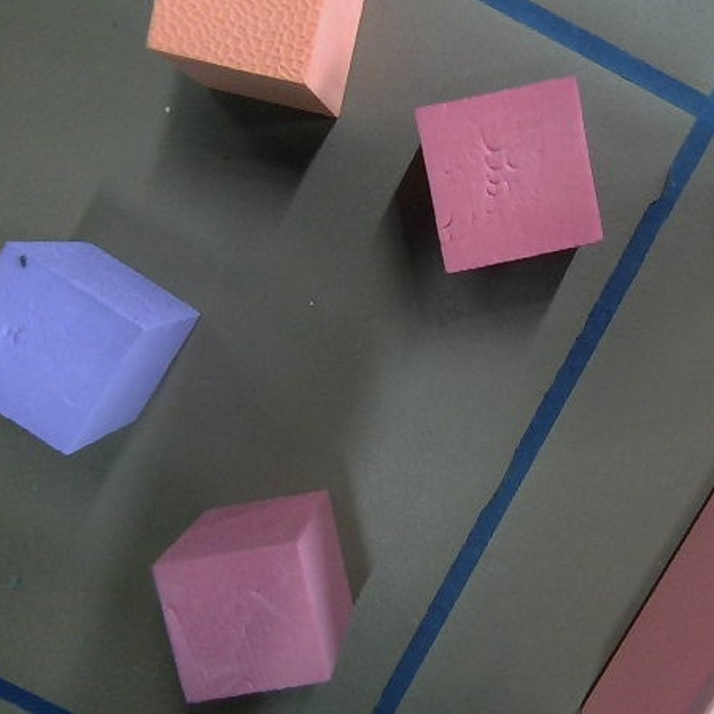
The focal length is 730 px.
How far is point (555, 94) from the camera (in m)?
0.270
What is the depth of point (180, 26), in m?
0.267
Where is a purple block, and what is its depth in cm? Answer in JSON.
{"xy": [67, 341], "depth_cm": 28.2}
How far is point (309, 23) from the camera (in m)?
0.266
